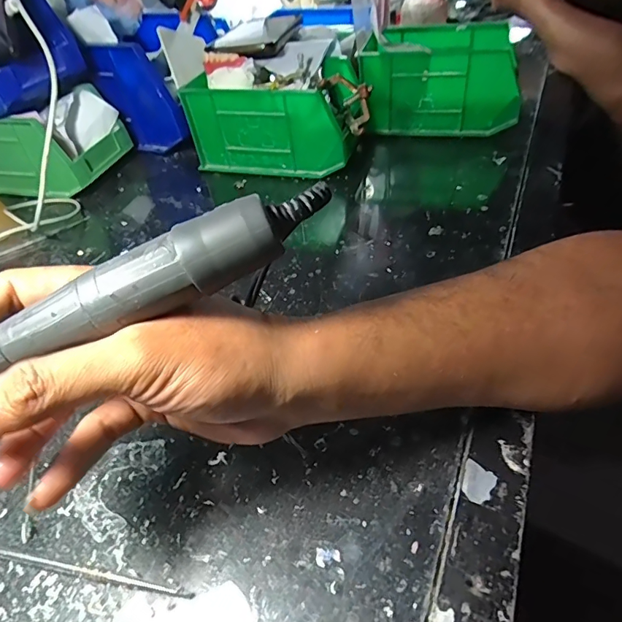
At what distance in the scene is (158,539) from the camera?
0.23 m

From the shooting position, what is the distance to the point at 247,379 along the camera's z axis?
0.576ft

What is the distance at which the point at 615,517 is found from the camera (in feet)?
3.02

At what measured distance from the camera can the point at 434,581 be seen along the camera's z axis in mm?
206

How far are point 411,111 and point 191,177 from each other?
0.25 metres

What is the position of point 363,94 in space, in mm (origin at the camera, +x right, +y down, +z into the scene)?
(47, -193, 404)

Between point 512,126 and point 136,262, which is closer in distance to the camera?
point 136,262

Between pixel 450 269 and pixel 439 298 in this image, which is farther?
pixel 450 269

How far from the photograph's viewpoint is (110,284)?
163 millimetres

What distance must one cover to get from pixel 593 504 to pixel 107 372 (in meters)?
1.09

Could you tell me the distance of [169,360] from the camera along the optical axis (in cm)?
16.5

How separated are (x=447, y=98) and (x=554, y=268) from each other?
1.013 ft

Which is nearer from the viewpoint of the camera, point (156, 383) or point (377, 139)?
point (156, 383)

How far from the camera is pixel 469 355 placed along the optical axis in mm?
212

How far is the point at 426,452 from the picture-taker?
249mm

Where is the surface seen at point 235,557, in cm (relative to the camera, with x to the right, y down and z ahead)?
(-3.7, 12.1, 22.1)

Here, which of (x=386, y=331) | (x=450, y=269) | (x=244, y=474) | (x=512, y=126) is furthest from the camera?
(x=512, y=126)

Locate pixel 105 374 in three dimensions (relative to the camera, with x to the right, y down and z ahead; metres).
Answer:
(-0.072, 0.022, 0.159)

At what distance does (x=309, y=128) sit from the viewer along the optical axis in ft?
1.42

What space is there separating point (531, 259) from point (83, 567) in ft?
0.91

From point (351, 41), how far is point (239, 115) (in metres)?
0.17

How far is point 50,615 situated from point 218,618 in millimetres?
79

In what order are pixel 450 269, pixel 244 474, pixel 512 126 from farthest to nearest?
pixel 512 126, pixel 450 269, pixel 244 474
